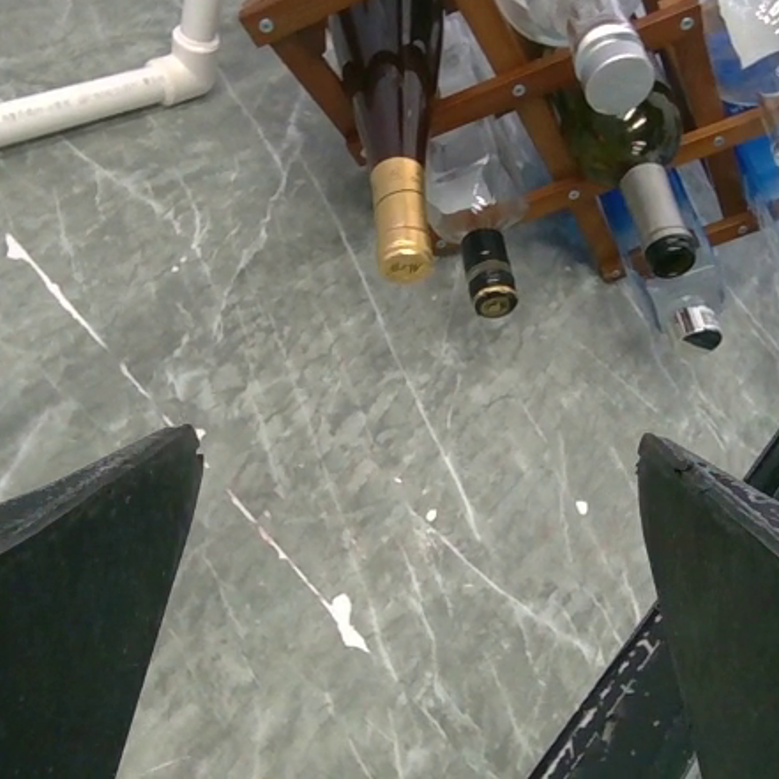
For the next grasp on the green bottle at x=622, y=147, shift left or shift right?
From what I can see, right.
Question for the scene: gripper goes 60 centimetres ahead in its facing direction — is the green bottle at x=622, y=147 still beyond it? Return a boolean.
false
